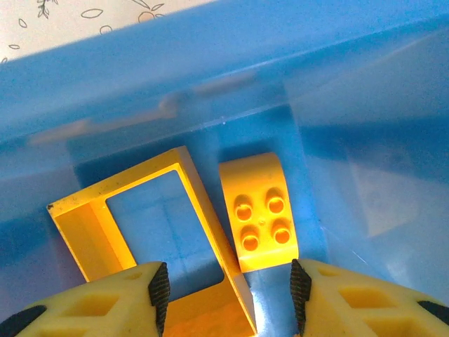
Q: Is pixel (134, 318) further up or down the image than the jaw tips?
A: In the image, pixel (134, 318) appears further down.
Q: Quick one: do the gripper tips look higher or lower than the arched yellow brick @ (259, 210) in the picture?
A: In the picture, the gripper tips appear lower than the arched yellow brick @ (259, 210).
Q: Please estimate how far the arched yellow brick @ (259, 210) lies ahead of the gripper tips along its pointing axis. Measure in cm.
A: 4.6 cm or so.
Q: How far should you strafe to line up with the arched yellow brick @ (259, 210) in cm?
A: Probably 1.6 cm to the right.
